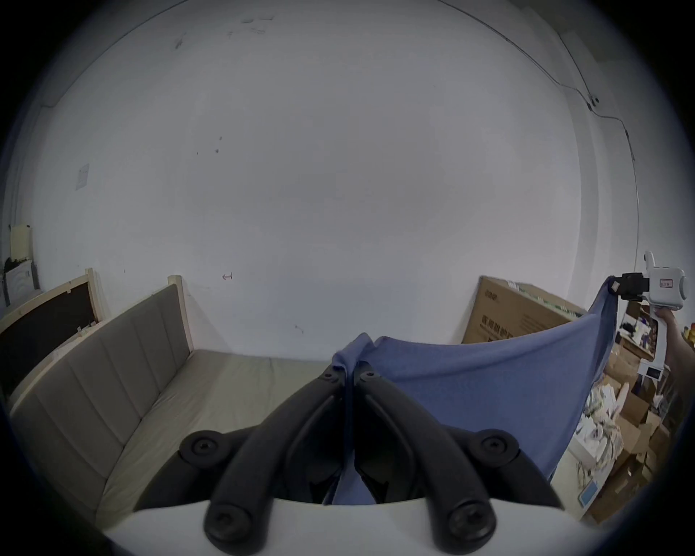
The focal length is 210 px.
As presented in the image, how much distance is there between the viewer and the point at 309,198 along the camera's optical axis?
76.8 cm

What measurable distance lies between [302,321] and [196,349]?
24.16 inches

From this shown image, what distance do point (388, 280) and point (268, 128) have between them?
0.843 metres

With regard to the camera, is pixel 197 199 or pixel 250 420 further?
pixel 197 199

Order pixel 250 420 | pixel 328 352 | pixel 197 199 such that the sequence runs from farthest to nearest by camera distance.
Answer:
1. pixel 328 352
2. pixel 197 199
3. pixel 250 420

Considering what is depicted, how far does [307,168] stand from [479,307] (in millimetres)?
1092

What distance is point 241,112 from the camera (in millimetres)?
611

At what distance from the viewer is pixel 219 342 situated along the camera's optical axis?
877 mm

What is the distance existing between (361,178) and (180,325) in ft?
3.440

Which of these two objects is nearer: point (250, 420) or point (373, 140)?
point (250, 420)

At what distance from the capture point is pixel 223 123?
2.004ft

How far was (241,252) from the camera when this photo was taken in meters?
0.786

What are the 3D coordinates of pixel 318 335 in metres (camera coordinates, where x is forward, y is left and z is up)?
(0.936, 0.138, -0.266)

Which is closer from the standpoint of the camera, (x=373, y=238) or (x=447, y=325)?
(x=373, y=238)

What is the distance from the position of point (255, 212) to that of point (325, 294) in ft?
1.498

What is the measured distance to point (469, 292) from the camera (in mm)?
1002

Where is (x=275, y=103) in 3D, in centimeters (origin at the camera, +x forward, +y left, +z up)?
(62.6, 30.6, 74.0)

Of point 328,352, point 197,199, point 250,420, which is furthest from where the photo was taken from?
point 328,352

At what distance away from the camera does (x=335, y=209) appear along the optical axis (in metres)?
0.795

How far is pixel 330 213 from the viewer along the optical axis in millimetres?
797

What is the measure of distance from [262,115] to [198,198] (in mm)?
445

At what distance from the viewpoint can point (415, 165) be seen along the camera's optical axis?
784 millimetres

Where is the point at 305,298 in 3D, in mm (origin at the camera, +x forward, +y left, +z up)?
(880, 183, -86)
